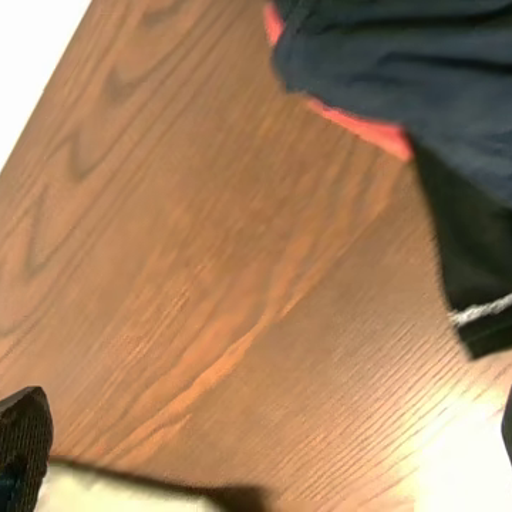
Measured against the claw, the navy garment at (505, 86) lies right.
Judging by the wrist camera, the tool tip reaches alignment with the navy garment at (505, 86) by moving up.
